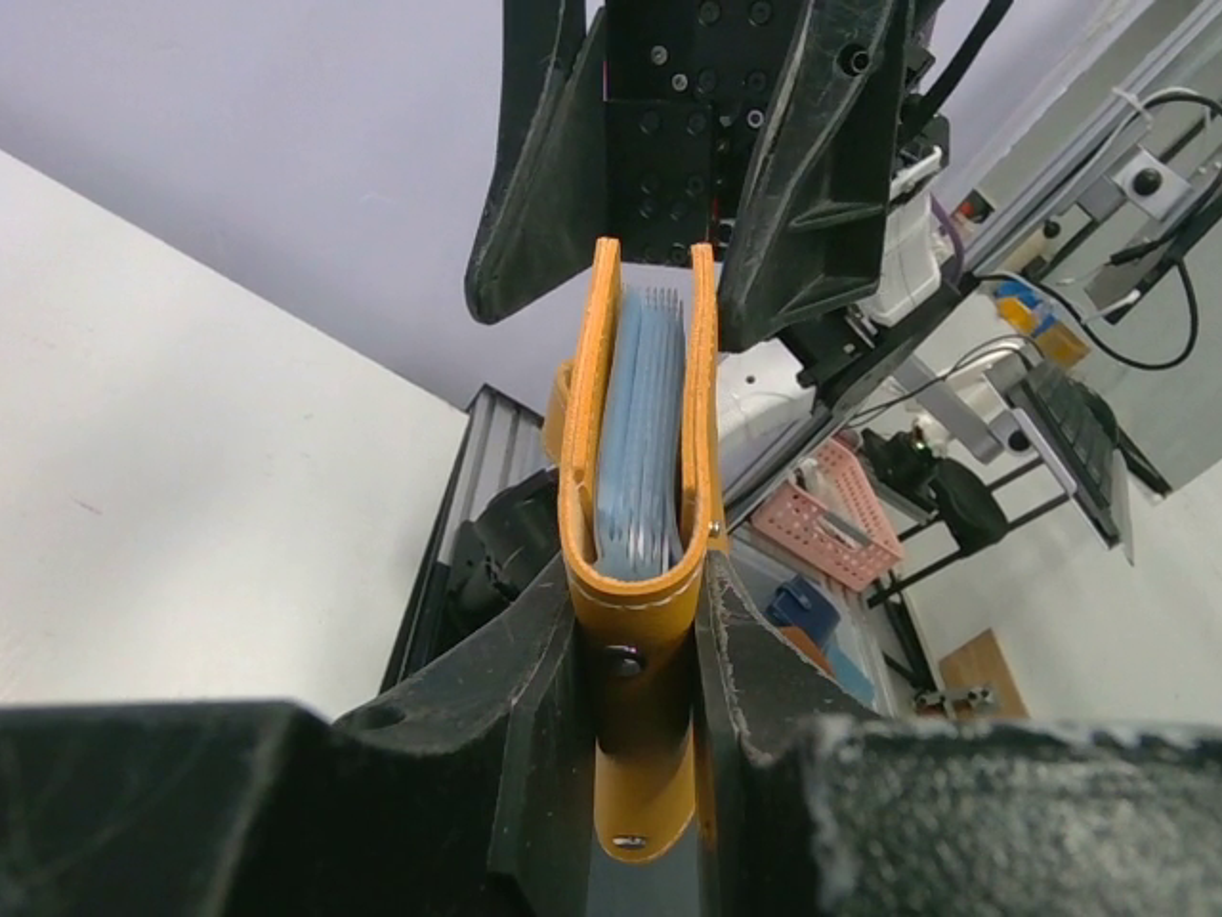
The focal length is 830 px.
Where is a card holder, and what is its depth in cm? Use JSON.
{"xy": [642, 575], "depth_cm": 9.9}
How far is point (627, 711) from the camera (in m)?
0.12
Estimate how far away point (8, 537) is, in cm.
47.5
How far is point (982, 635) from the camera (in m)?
2.90
